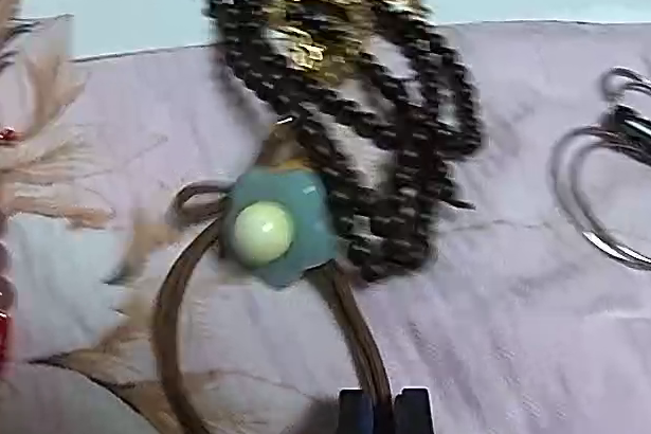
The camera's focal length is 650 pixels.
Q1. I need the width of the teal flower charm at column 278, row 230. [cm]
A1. about 2 centimetres

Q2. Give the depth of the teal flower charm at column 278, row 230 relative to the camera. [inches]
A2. about 5 inches

